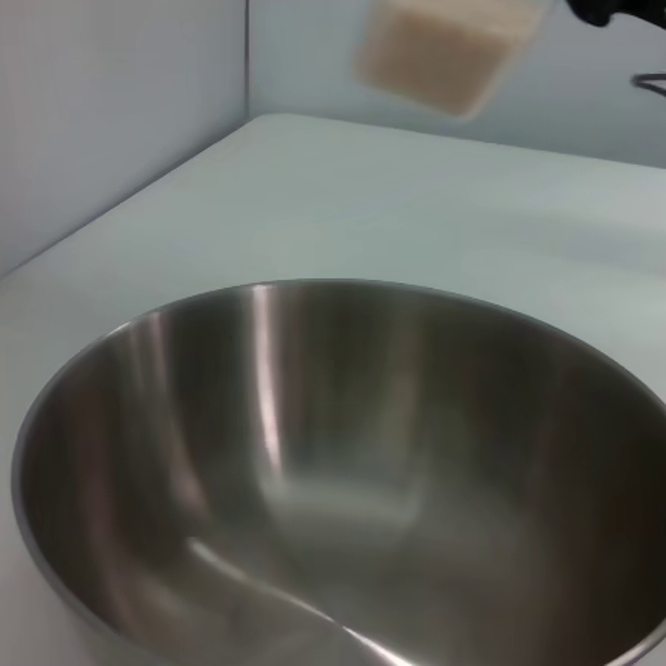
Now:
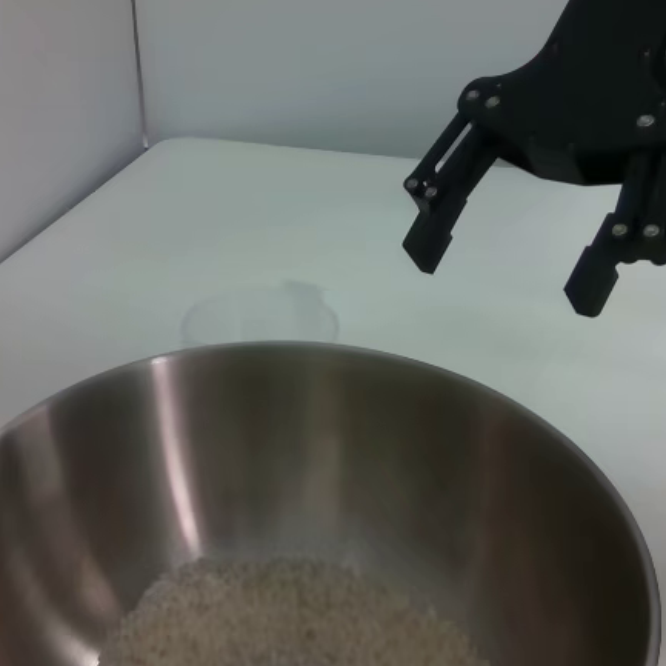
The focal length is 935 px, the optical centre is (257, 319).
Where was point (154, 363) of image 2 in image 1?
[255, 290]
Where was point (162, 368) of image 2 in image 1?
[262, 295]
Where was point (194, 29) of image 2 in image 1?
[304, 11]
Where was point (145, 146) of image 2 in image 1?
[247, 119]
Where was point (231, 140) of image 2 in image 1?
[328, 121]
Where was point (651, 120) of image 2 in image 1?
moved
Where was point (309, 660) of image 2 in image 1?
[374, 568]
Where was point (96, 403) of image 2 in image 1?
[201, 319]
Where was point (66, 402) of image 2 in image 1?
[176, 312]
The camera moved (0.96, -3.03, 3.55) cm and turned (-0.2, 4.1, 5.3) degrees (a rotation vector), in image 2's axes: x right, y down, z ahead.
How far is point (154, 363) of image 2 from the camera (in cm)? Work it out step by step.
Same point in image 1: (255, 290)
Lens distortion: small
Corrected for the turn = (255, 290) rotated by (0.2, -4.1, -5.3) degrees = (185, 290)
Shift in y = 290 - 363 = -73 px
Pixels from centre = 290 - 319 = -29 px
Depth = (focal length * move down - pixels from centre * move ahead) / shift = (935 * (-3.03) - (-29) * 3.55) / (-73) = (-2833.05 - (-102.95)) / (-73) = -2730.1 / (-73) = 37.4 cm
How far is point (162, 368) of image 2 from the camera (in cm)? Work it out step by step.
Same point in image 1: (262, 295)
Lens distortion: small
Corrected for the turn = (262, 295) rotated by (0.2, -4.1, -5.3) degrees = (193, 294)
Shift in y = 294 - 368 = -74 px
Pixels from centre = 294 - 319 = -25 px
Depth = (focal length * move down - pixels from centre * move ahead) / shift = (935 * (-3.03) - (-25) * 3.55) / (-74) = (-2833.05 - (-88.75)) / (-74) = -2744.3 / (-74) = 37.1 cm
